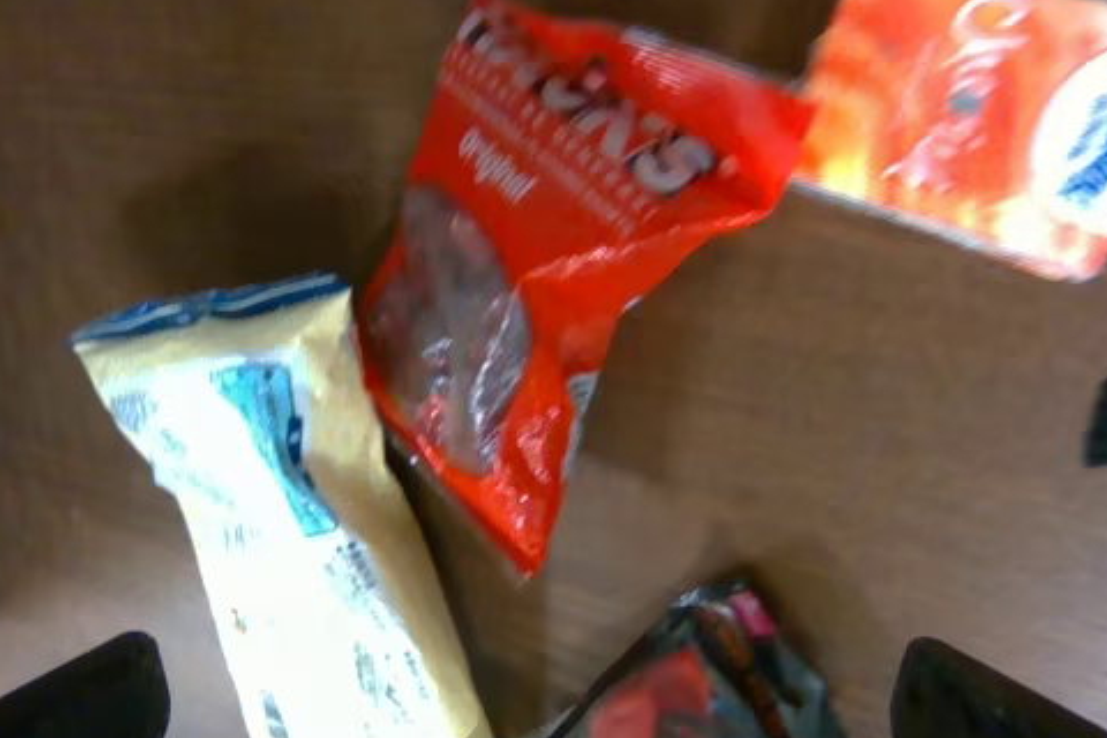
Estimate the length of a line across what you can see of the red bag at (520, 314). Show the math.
Actual size ≈ 14.1 cm
Edges: (441, 480), (654, 38)
Apparent size = √((654 - 441)² + (480 - 38)²) = 491 px
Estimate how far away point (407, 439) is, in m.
0.26
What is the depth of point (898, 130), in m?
0.17
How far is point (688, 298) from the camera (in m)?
0.23
